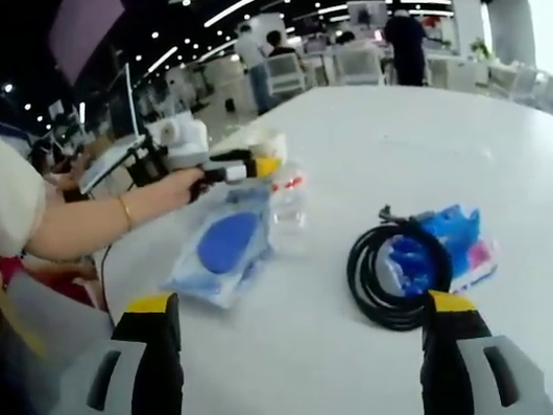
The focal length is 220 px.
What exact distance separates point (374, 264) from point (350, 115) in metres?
0.52

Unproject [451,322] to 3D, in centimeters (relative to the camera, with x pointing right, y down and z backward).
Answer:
(6.7, 4.7, -5.8)

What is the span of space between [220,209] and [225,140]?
401mm

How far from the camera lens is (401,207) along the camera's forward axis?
10.35 inches

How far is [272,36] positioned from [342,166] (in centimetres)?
299.4

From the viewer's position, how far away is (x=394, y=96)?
635mm

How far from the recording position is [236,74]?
4233mm

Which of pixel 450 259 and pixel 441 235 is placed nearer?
pixel 450 259

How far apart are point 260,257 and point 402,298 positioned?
0.17 meters

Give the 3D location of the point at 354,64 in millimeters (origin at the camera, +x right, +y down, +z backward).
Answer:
(811, -1561, -1937)

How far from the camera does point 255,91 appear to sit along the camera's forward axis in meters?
3.31

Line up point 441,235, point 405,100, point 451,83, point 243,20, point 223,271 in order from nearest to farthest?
1. point 441,235
2. point 223,271
3. point 405,100
4. point 451,83
5. point 243,20

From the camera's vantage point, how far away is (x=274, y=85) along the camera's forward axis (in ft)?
8.61

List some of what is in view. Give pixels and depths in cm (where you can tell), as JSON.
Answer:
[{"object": "cup", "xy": [270, 145], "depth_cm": 36.5}, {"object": "black cable coil", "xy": [390, 275]}, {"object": "clear bottle", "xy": [287, 202]}, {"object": "blue packet", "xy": [449, 246]}, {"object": "bracelet", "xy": [125, 211]}]

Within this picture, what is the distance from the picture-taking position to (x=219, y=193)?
1.413 feet

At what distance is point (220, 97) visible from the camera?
4.49 metres

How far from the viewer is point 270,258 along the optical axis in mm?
268
